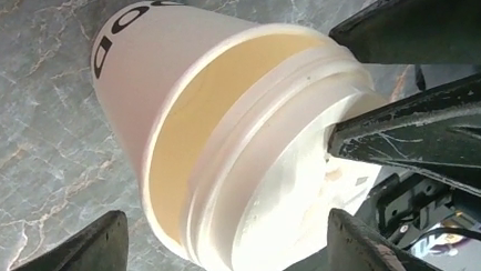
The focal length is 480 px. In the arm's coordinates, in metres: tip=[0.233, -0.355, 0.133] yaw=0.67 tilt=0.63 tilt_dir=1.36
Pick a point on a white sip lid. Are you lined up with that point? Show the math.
White sip lid: at (267, 182)
Going straight down, the gripper lands at: (225, 219)
Error right in the image: about 0.008 m
Error up in the image: about 0.015 m
Image right, in the arm's axes = (cos(yaw), sin(yaw)) = (cos(0.67), sin(0.67)) = (0.784, 0.621)
Image up, in the arm's axes = (-sin(yaw), cos(yaw)) = (-0.621, 0.784)
Move = error right * image right + error up * image up = 0.008 * (0.784, 0.621) + 0.015 * (-0.621, 0.784) = (-0.003, 0.017) m
Goal = tip + move = (0.233, -0.355) + (-0.003, 0.017) = (0.230, -0.338) m
Length of the move = sqrt((-0.003)^2 + 0.017^2) = 0.017 m
Lined up (within 0.02 m)? 0.017 < 0.02, so yes
